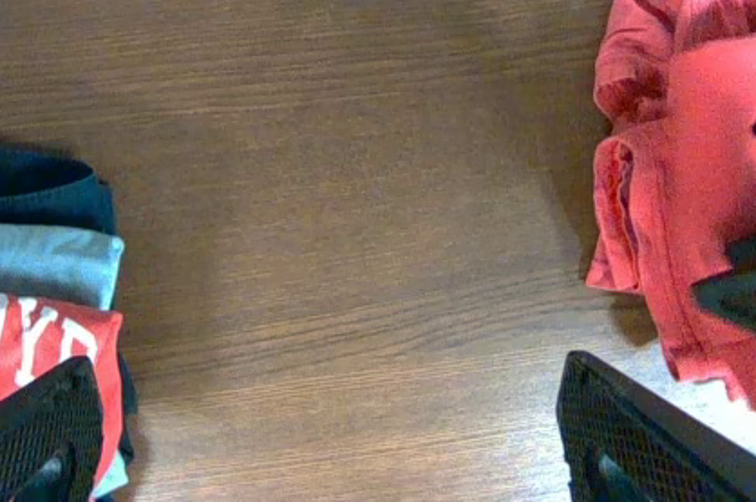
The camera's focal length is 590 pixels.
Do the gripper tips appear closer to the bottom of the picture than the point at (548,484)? No.
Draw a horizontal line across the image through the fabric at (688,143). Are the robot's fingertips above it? No.
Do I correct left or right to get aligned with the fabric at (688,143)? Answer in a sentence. From the hand's current position, the fabric at (688,143) is to the right.
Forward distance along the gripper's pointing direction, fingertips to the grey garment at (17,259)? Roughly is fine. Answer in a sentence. The axial distance from the jaws to the grey garment at (17,259) is 181mm.
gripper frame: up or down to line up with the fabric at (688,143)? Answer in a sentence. In the end effector's frame, pointing straight at the fabric at (688,143) requires the gripper to move down.
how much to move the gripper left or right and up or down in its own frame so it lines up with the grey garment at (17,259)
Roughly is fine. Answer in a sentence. In gripper coordinates, pointing the fingers straight at the grey garment at (17,259) calls for a shift of 164mm left and 99mm down.
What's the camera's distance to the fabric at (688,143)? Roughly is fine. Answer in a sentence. The camera's distance to the fabric at (688,143) comes out to 335mm.
